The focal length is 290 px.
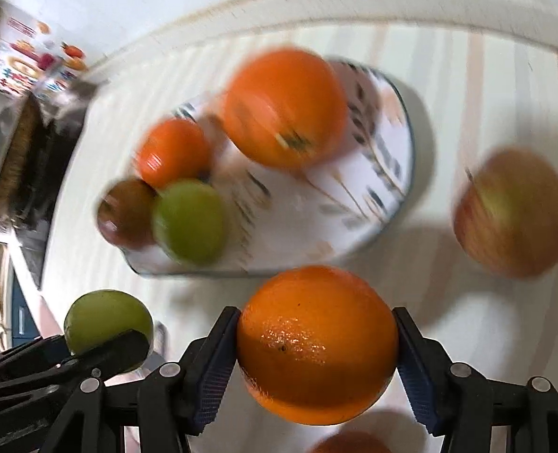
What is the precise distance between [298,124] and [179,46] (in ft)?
1.073

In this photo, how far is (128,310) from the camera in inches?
5.96

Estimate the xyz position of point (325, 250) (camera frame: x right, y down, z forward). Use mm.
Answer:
(27, 14, 167)

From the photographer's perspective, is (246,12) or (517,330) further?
(246,12)

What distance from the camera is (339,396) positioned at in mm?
79

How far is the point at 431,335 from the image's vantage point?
0.476 feet

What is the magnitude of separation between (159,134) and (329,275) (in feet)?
0.603

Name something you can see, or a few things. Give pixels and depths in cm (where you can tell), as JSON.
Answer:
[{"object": "red-yellow apple", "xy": [512, 212], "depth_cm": 9.1}, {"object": "pan", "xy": [9, 162]}]

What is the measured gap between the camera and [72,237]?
15.31 inches

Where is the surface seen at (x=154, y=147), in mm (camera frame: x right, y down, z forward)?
(-99, -62, 212)

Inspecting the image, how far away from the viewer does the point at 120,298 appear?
15.5 centimetres

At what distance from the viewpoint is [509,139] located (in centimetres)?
14.2

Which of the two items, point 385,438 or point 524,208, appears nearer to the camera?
point 524,208

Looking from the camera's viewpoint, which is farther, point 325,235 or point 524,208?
point 325,235

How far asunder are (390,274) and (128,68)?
542 millimetres

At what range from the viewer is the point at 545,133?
0.422ft

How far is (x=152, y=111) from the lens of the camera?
0.337 meters

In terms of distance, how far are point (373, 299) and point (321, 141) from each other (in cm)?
9.1
